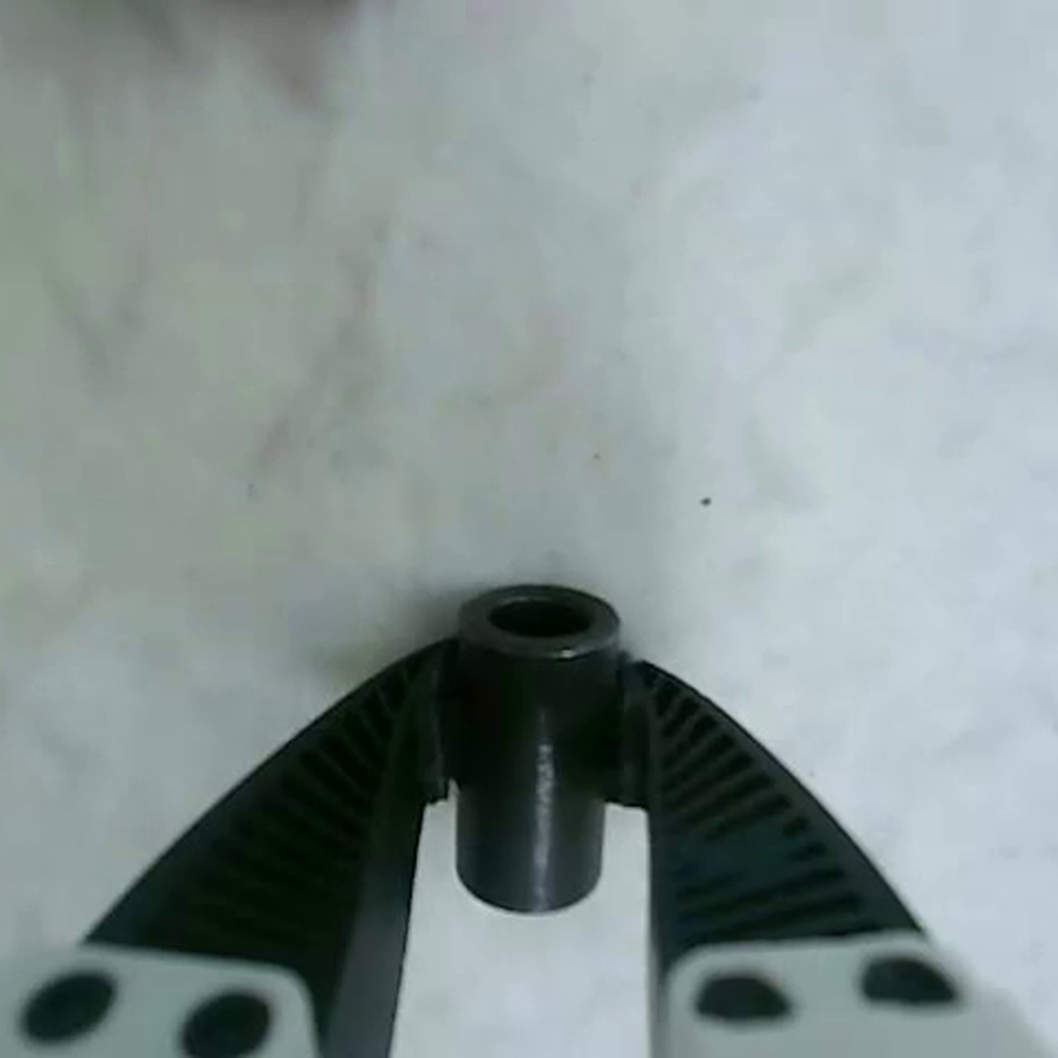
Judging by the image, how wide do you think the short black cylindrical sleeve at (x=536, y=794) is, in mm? Edge to edge, the short black cylindrical sleeve at (x=536, y=794) spans 19 millimeters.
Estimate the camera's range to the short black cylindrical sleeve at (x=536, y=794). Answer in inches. Seen from the camera, the short black cylindrical sleeve at (x=536, y=794) lies at a depth of 4.4 inches.
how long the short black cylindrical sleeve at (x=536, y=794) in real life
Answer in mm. Taking its longest dimension, the short black cylindrical sleeve at (x=536, y=794) measures about 38 millimeters.
